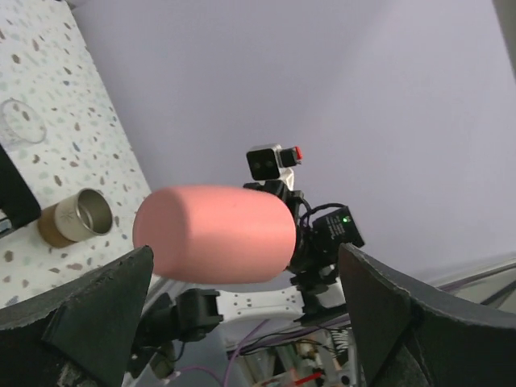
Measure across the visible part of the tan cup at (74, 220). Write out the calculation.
Physical size ≈ 6.7 cm
Edges: (64, 199), (84, 240)
Apparent size = sqrt((84 - 64)^2 + (240 - 199)^2) = 46 px
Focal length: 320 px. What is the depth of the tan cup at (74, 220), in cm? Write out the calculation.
Distance from the camera = focal length * physical size / apparent size = 320 * 6.7 / 46 = 46.6 cm
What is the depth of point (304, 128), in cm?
79.7
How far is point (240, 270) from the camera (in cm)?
21.2
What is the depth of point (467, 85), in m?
0.727
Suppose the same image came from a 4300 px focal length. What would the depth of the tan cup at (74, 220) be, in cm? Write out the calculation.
Distance from the camera = focal length * physical size / apparent size = 4300 * 6.7 / 46 = 626.3 cm
